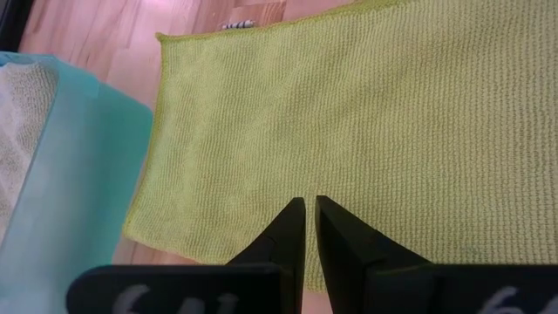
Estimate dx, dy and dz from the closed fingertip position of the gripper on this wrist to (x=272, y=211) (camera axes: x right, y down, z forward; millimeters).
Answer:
(-15, 8, 41)

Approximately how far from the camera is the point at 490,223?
0.107m

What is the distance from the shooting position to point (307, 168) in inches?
5.74

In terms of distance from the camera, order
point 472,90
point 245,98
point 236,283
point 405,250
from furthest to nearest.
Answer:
1. point 245,98
2. point 472,90
3. point 405,250
4. point 236,283

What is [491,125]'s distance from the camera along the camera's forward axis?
0.368 ft

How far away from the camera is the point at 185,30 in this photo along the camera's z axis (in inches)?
8.49

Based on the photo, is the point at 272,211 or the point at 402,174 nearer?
the point at 402,174

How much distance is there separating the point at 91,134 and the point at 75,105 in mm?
20

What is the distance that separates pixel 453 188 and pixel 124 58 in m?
0.270

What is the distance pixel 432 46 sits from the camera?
127 mm

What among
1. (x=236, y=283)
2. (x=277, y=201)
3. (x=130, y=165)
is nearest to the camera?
(x=236, y=283)

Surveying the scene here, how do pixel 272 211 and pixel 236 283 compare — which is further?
pixel 272 211

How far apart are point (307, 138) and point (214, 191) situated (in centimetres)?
6.7

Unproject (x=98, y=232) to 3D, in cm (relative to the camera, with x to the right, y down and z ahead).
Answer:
(-13.1, 5.2, 20.1)

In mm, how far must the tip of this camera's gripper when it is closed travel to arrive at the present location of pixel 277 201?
42

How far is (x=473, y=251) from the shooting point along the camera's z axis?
0.352ft

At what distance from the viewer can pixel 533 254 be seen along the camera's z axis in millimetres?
100

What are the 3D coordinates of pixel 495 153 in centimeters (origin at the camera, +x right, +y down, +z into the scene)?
(8.4, -0.2, 11.0)

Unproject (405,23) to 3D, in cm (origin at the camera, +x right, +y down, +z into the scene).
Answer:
(6.0, -6.6, 13.4)

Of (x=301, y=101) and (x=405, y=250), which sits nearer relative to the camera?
(x=405, y=250)

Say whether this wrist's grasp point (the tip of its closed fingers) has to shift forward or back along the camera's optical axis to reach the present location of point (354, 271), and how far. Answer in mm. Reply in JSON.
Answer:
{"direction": "back", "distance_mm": 47}

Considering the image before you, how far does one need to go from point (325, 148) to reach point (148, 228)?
137 mm

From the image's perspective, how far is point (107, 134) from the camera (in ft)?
0.601

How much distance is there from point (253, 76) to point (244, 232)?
94 millimetres

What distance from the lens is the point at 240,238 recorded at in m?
0.158

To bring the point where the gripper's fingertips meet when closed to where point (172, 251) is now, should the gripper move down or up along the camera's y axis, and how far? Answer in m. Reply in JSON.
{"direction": "down", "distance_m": 0.040}

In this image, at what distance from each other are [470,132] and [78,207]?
0.224m
